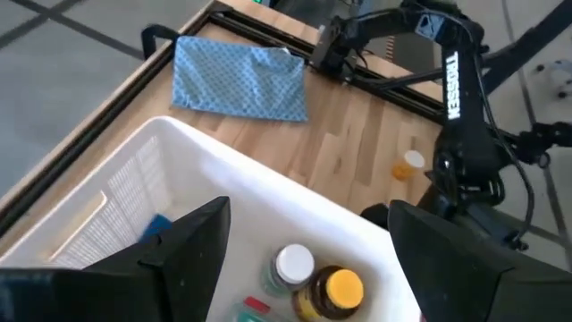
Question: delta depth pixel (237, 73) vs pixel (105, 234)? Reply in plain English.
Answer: Just about 31.9 centimeters.

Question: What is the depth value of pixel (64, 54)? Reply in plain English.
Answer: Approximately 164.3 centimeters.

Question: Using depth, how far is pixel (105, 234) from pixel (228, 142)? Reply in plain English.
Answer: Somewhere around 30.3 centimeters.

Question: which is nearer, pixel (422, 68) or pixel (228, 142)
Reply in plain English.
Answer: Pixel (228, 142), by the look of it.

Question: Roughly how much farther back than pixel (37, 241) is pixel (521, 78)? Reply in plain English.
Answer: The gap is 256.6 centimeters.

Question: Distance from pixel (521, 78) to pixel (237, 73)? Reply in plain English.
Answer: About 330.1 centimeters apart.

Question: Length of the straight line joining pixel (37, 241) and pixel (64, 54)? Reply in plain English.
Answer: approx 187.3 centimeters

